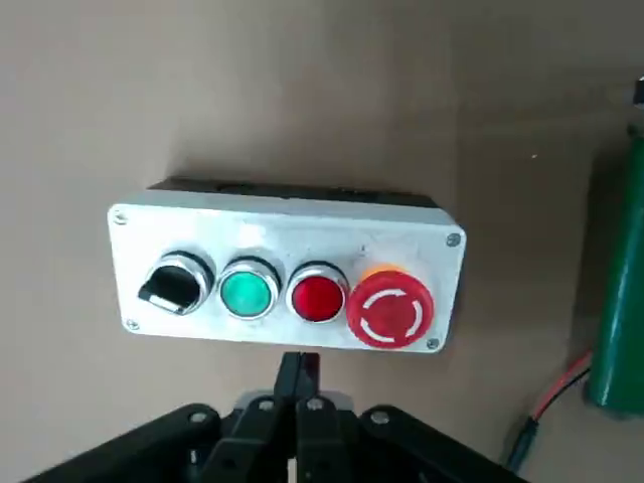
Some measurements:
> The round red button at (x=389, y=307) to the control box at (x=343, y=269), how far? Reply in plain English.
The Euclidean distance from the round red button at (x=389, y=307) to the control box at (x=343, y=269) measures 3.0 cm.
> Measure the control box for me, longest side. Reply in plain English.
Judging from the image, the control box is about 16.8 cm long.
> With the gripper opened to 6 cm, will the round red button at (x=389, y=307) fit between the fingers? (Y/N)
Y.
